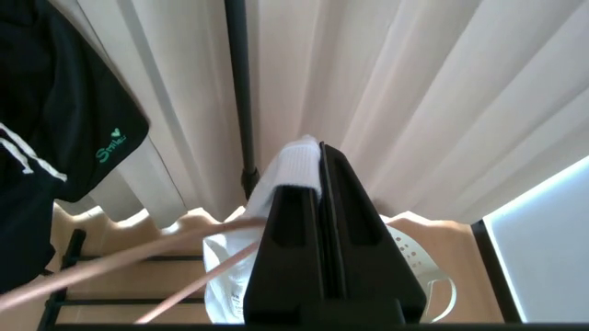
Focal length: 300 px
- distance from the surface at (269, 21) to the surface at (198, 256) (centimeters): 100.9
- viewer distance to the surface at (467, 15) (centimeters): 54.6
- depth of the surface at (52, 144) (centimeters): 53.3
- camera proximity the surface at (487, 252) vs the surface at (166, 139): surface at (166, 139)
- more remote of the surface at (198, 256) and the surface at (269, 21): surface at (198, 256)
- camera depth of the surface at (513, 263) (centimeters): 120.4
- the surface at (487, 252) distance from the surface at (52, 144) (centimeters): 159.5
